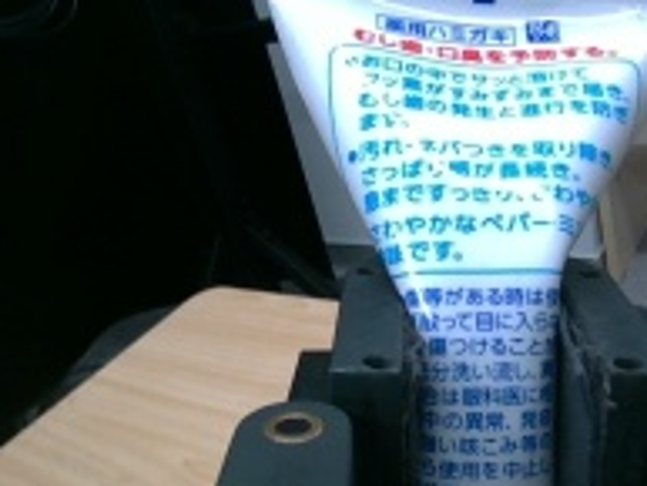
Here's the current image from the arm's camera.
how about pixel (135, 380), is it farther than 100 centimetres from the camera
No.
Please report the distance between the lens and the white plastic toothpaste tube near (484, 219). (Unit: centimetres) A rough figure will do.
Around 9 centimetres.
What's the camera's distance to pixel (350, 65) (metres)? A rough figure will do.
Around 0.11 metres.
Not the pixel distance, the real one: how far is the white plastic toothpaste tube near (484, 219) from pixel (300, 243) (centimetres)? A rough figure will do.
Around 151 centimetres.
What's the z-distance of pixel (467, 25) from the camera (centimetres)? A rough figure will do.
Around 11 centimetres.
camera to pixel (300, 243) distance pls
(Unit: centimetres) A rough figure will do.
Around 160 centimetres.
